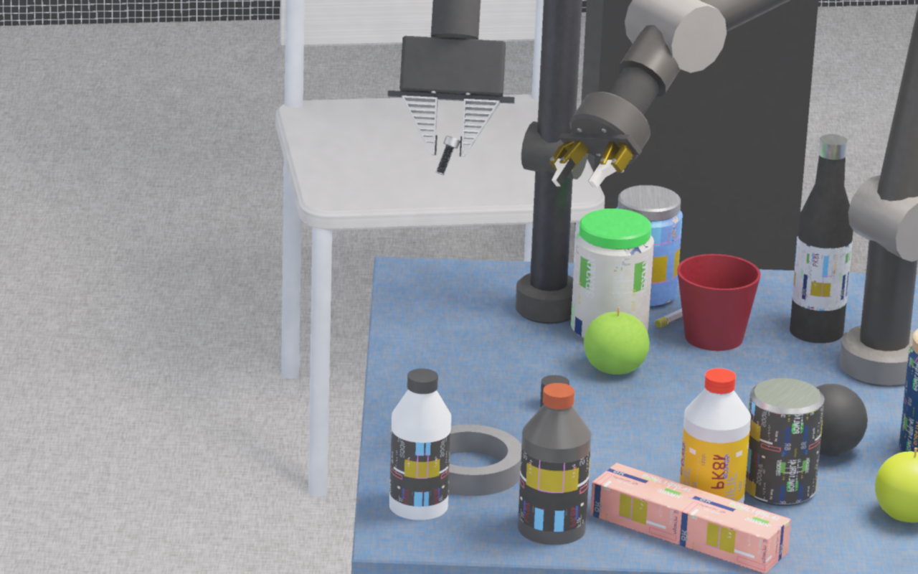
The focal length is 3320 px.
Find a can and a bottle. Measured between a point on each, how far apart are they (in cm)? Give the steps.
Can: at (784, 441), depth ≈ 328.6 cm
Bottle: at (716, 439), depth ≈ 325.6 cm
Offset in the image plane ≈ 6.9 cm
Depth offset = 328.6 − 325.6 = 3.0 cm
Distance = √(offset in the image plane² + depth offset²) = √(6.9² + 3.0²) = 7.5 cm
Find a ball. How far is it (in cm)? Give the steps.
Position in the image: (841, 420)
Opposite edges: (840, 384), (844, 453)
Size in the image = √((844 − 840)² + (453 − 384)²) = 69 px
Real size ≈ 7.0 cm
Distance from the camera = focal length × real size / size in the image = 3320 × 7.0 / 69 = 336.8 cm
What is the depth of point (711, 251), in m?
5.17
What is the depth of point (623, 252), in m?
3.58
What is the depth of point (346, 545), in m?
4.75
